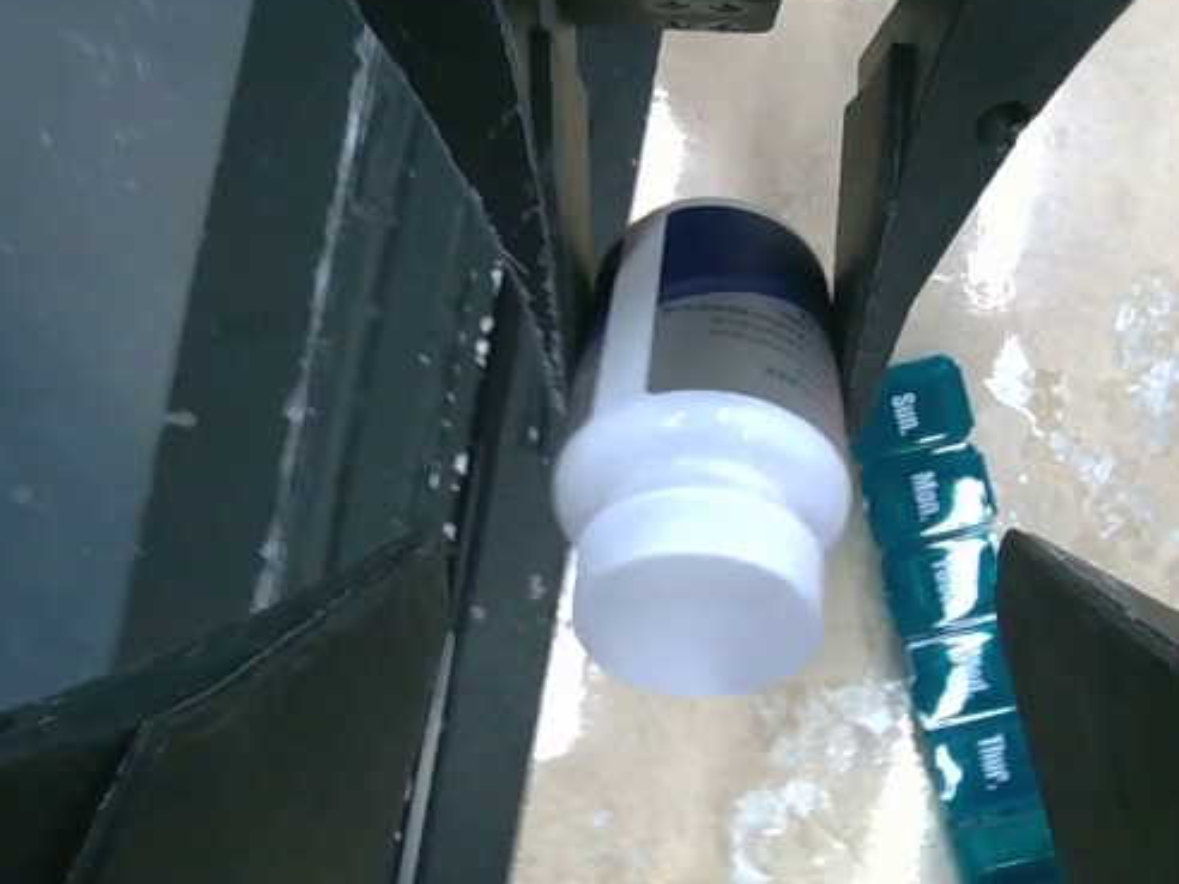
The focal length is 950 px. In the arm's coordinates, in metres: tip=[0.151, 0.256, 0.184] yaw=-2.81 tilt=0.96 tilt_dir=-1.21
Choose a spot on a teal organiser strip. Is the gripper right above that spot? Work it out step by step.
Teal organiser strip: pixel (962, 664)
Spot straight below the gripper: (719, 554)
Offset right in the picture ≈ 0.068 m
Offset up in the picture ≈ -0.039 m
Picture right, in the arm's axes = (cos(yaw), sin(yaw)) = (cos(-2.81), sin(-2.81)) = (-0.946, -0.326)
Picture up, in the arm's axes = (-sin(yaw), cos(yaw)) = (0.326, -0.946)
Move = offset right * picture right + offset up * picture up = 0.068 * (-0.946, -0.326) + (-0.039) * (0.326, -0.946) = (-0.077, 0.015) m
Goal = tip + move = (0.151, 0.256) + (-0.077, 0.015) = (0.074, 0.271) m
Distance to move = sqrt((-0.077)^2 + 0.015^2) = 0.078 m
Lined up (within 0.02 m)? 0.078 >= 0.02, so no
